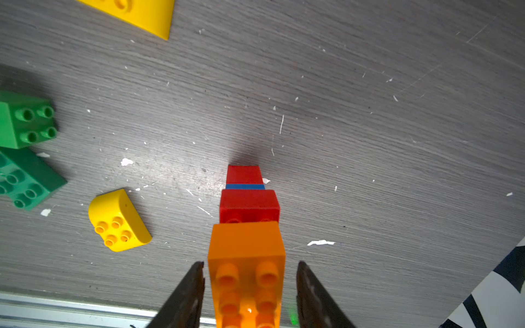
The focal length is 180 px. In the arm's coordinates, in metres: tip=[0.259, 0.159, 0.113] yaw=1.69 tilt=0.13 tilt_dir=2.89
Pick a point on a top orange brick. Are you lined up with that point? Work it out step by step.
Top orange brick: pixel (247, 249)
Where the gripper would land: (254, 270)
Error right in the image ≈ -0.004 m
Error up in the image ≈ 0.025 m
Image right, in the arm's axes = (cos(yaw), sin(yaw)) = (cos(1.69), sin(1.69)) = (-0.119, 0.993)
Image up, in the arm's axes = (-sin(yaw), cos(yaw)) = (-0.993, -0.119)
Move = error right · image right + error up · image up = -0.004 · (-0.119, 0.993) + 0.025 · (-0.993, -0.119) = (-0.024, -0.007) m
Goal = tip + move = (0.259, 0.159) + (-0.024, -0.007) = (0.235, 0.152) m
Distance to move = √((-0.024)² + (-0.007)²) = 0.025 m
Lined up (within 0.02 m)? 0.025 ≥ 0.02, so no
